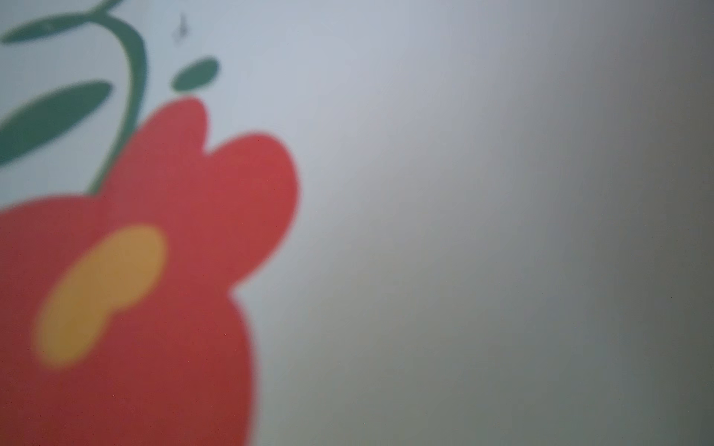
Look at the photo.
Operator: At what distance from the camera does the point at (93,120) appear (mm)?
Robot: Roughly 87 millimetres.
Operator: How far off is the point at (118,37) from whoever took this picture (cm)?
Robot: I'd estimate 9.4 centimetres.
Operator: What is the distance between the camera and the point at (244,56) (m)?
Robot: About 0.081 metres from the camera.
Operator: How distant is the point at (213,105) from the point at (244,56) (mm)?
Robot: Estimated: 18 millimetres.
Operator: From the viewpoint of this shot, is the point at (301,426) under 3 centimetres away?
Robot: No
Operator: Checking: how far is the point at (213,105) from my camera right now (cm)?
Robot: It's roughly 8.0 centimetres from the lens.
